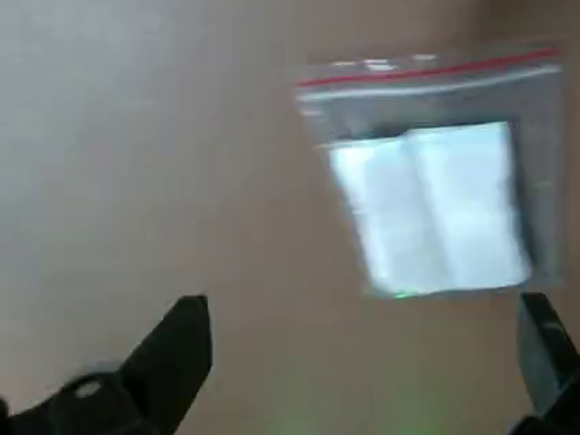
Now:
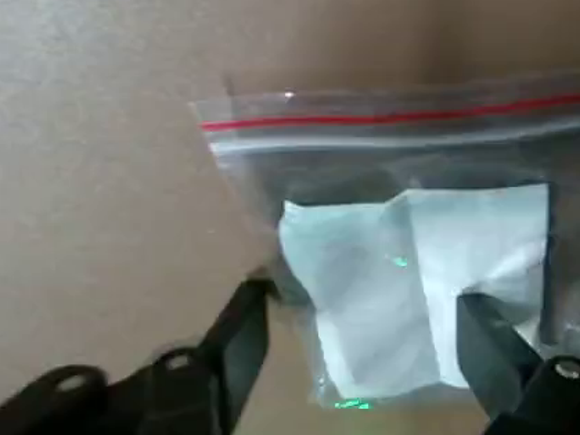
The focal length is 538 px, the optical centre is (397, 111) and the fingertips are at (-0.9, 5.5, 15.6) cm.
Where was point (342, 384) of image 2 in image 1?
[389, 279]
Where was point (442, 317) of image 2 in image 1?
[446, 225]
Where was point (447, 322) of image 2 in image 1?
[451, 230]
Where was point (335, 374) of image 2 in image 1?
[384, 270]
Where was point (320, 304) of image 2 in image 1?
[366, 213]
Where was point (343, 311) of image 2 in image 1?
[381, 218]
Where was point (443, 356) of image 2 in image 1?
[453, 261]
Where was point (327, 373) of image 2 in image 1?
[377, 269]
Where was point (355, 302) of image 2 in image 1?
[387, 213]
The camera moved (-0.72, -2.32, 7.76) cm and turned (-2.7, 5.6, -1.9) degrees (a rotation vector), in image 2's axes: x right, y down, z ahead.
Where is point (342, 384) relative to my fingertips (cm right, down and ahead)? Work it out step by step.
Same point in image 1: (389, 279)
Lens distortion: small
Without the rotation = (389, 279) rotated by (2.7, -5.6, 1.9) degrees = (331, 251)
Disparity in y = 251 - 384 = -133 px
Pixels from centre = 251 - 111 = 140 px
Depth = (focal length * move down - pixels from centre * move ahead) / disparity = (538 * (-2.32) - 140 * 7.76) / (-133) = (-1248.16 - 1086.4) / (-133) = -2334.56 / (-133) = 17.6 cm
Right of the camera = (x - centre x) * depth / focal length = (342 - 397) * 17.6 / 538 = -1.8 cm
Down from the camera = (y - centre y) * depth / focal length = (384 - 111) * 17.6 / 538 = 8.9 cm
From the fingertips = (right, down, depth) - fingertips = (-1.8, 8.9, 17.6) - (-0.9, 5.5, 15.6) = (-0.9, 3.4, 2.0) cm
Would the fingertips close on that exact spot? no
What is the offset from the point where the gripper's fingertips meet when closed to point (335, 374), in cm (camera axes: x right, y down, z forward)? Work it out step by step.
Same point in image 1: (384, 270)
Lens distortion: small
Without the rotation = (384, 270) rotated by (2.7, -5.6, 1.9) degrees = (327, 242)
Disparity in y = 242 - 374 = -132 px
Pixels from centre = 242 - 111 = 131 px
Depth = (focal length * move down - pixels from centre * move ahead) / disparity = (538 * (-2.32) - 131 * 7.76) / (-132) = (-1248.16 - 1016.56) / (-132) = -2264.72 / (-132) = 17.2 cm
Right of the camera = (x - centre x) * depth / focal length = (335 - 397) * 17.2 / 538 = -2.0 cm
Down from the camera = (y - centre y) * depth / focal length = (374 - 111) * 17.2 / 538 = 8.4 cm
From the fingertips = (right, down, depth) - fingertips = (-2.0, 8.4, 17.2) - (-0.9, 5.5, 15.6) = (-1.1, 2.9, 1.6) cm
Would the fingertips close on that exact spot? no
